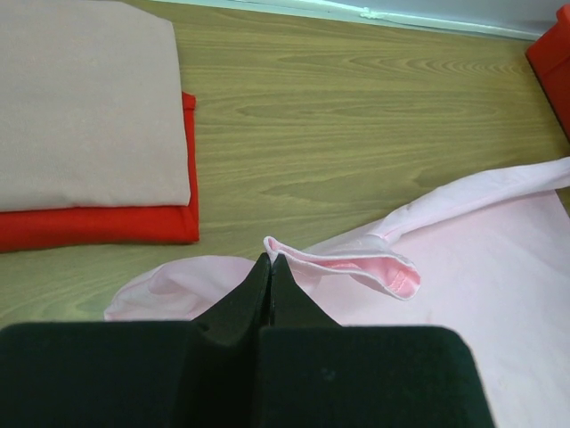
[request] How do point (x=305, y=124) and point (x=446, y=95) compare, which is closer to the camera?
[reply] point (x=305, y=124)
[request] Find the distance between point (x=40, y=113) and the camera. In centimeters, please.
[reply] 26.5 cm
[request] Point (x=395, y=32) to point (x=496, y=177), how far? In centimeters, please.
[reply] 25.0 cm
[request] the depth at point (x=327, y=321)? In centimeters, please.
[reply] 8.0 cm
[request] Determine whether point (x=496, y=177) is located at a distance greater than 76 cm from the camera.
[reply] no
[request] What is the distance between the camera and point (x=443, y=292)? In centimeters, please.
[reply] 37.5 cm
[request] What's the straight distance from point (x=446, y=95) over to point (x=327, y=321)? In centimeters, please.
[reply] 49.5 cm
